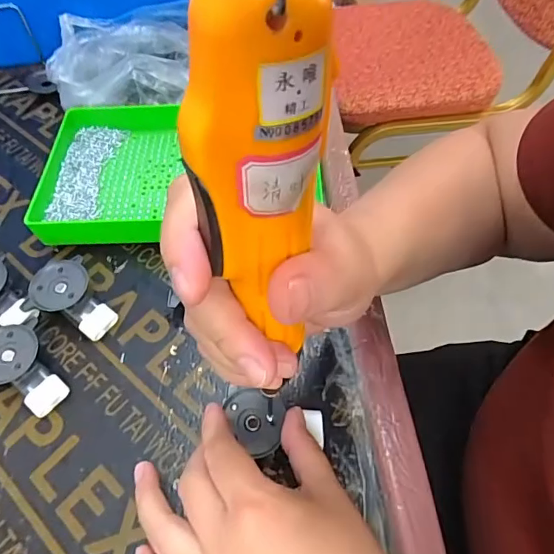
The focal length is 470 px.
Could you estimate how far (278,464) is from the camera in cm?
31.4

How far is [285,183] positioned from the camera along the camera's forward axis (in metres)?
0.14

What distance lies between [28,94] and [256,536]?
0.53 m

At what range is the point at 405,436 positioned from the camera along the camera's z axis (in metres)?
0.31

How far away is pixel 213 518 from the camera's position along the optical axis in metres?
0.24

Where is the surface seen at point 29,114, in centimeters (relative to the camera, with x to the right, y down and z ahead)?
(-27.8, -18.3, 51.2)

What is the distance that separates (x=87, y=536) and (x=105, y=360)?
11.3 centimetres

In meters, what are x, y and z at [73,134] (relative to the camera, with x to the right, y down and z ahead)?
(-0.204, -0.143, 0.460)

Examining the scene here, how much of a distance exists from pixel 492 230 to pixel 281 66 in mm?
291

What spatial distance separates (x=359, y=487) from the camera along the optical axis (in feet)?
1.00

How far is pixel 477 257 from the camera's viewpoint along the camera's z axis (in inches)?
14.54

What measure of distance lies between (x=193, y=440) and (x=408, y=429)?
14.2cm

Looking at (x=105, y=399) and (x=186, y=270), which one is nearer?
(x=186, y=270)

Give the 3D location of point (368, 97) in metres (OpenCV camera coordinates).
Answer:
(0.184, -0.371, 0.953)

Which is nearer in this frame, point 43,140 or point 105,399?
point 105,399

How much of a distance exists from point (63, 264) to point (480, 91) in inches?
35.55

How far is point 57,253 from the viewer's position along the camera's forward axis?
40.9 cm

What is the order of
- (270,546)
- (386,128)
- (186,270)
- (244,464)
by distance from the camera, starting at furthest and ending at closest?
(386,128) → (244,464) → (270,546) → (186,270)

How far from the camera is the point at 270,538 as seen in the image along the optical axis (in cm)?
22.5

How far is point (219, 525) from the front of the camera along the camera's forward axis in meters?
0.24

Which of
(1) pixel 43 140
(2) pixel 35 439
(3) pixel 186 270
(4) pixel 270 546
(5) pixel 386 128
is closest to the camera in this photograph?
(3) pixel 186 270

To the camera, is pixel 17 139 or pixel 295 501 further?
pixel 17 139

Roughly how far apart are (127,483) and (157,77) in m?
0.36
